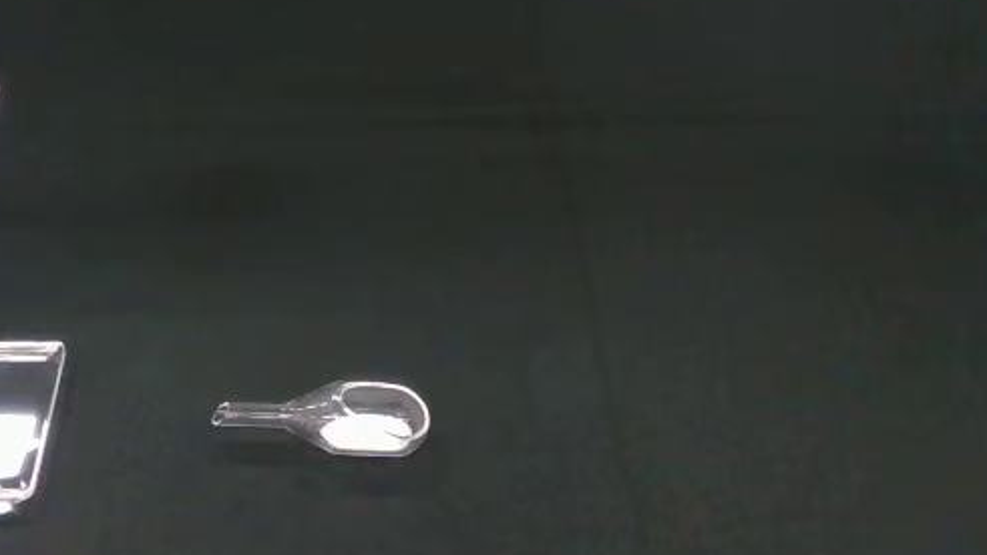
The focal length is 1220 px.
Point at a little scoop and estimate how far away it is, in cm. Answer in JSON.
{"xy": [364, 419], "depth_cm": 60.6}
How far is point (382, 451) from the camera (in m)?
0.597
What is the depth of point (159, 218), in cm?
72.7
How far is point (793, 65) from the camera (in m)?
0.861
